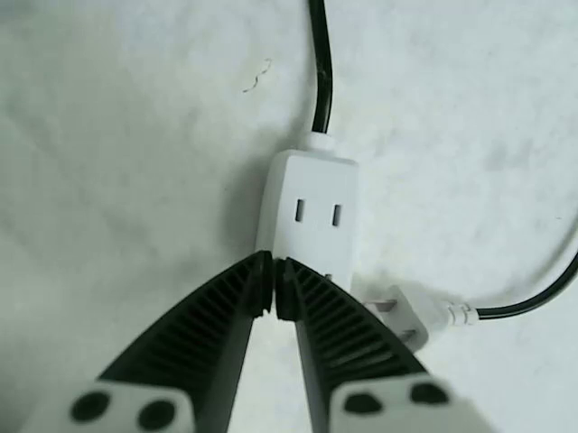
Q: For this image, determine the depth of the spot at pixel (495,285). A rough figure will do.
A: It's about 20 cm away.
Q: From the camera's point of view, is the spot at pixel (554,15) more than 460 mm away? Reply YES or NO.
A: NO
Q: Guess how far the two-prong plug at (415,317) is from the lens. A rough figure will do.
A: That's 17 cm.
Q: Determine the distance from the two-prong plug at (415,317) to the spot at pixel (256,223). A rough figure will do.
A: That's roughly 8 cm.
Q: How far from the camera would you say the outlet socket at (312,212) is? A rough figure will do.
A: Depth: 15 cm.
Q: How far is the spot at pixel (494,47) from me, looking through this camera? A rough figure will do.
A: Maybe 18 cm.
